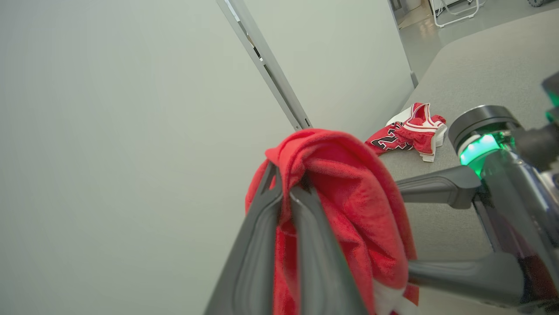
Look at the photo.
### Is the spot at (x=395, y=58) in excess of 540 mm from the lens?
yep

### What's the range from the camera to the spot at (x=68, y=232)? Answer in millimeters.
429 mm

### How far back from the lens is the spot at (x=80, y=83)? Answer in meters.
0.421 m

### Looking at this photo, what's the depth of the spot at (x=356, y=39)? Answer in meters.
0.952 m

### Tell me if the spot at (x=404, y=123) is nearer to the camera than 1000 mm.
yep

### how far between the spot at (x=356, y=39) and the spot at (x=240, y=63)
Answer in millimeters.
618 mm

